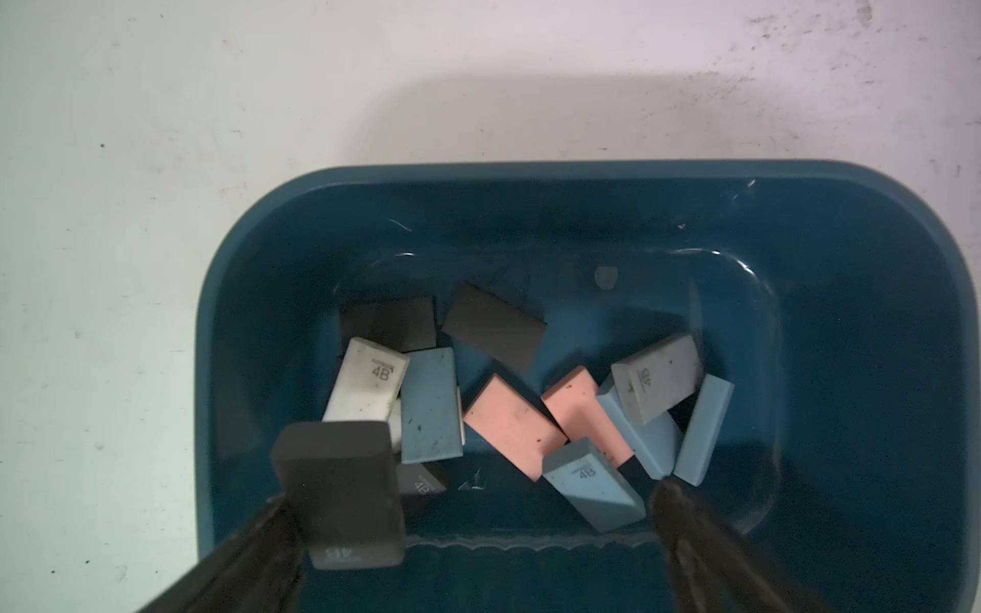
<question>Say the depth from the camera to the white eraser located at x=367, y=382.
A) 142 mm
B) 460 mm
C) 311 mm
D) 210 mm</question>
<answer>A</answer>
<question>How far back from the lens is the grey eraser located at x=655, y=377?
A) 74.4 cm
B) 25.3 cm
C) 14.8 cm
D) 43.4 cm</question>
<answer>C</answer>
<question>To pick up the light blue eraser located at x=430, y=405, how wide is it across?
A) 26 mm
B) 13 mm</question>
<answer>A</answer>
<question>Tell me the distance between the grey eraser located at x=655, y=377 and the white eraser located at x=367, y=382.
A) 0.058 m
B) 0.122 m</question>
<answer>B</answer>
